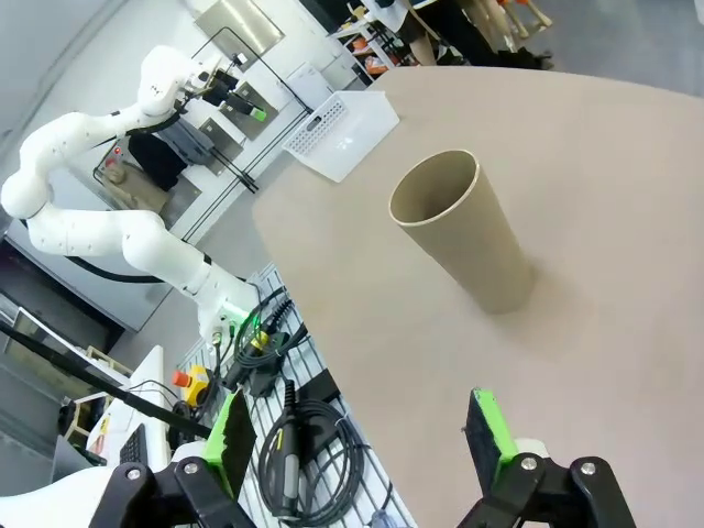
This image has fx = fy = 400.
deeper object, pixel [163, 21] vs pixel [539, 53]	pixel [163, 21]
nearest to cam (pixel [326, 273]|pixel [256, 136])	pixel [326, 273]
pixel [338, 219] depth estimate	0.72m
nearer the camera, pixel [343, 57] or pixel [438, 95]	pixel [438, 95]
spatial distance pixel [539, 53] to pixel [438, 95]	2.04m
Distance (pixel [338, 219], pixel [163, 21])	3.61m
